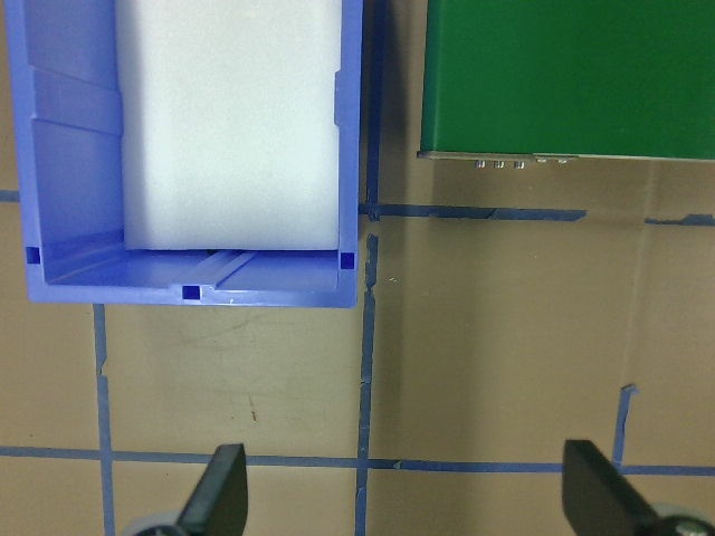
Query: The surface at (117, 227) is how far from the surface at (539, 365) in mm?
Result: 378
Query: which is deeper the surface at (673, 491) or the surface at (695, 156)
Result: surface at (673, 491)
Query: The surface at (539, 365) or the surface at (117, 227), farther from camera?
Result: surface at (539, 365)
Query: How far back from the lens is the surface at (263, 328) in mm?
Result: 465
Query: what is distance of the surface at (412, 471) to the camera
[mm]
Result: 489
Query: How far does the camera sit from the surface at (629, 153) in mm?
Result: 366
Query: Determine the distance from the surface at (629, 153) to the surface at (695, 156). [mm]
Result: 47
